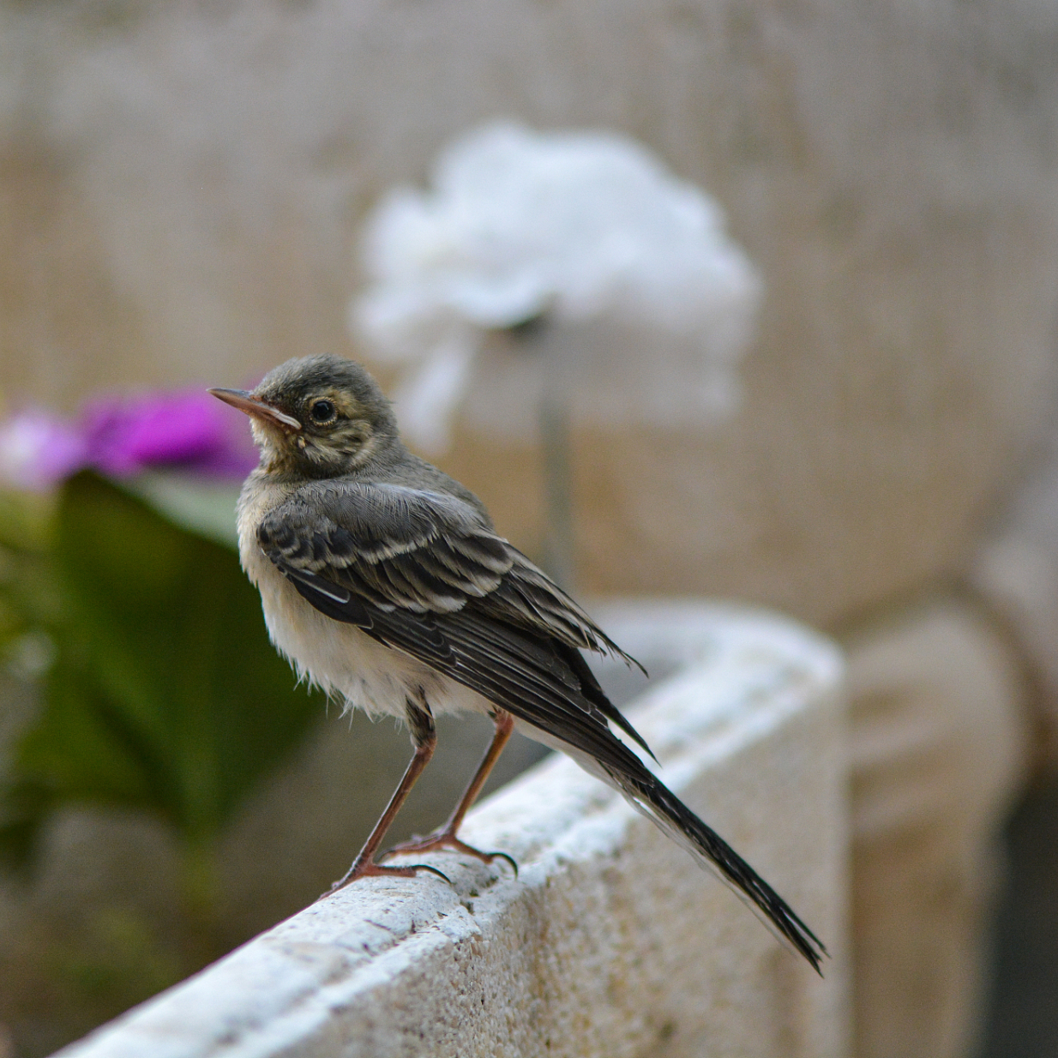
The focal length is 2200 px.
Measure how much further back the white flower seen at [560, 280] is relative to the bird seen at [431, 616]. Reply in plain English.
Looks like 0.144 m.
Measure how much further back the spot at [17, 220] is relative to the spot at [356, 610]. Reply in plain English.
Looks like 0.348 m.
From the white flower seen at [560, 280], how far is the bird seen at [431, 616]? Reply in plain English.
I'd say 0.167 m.
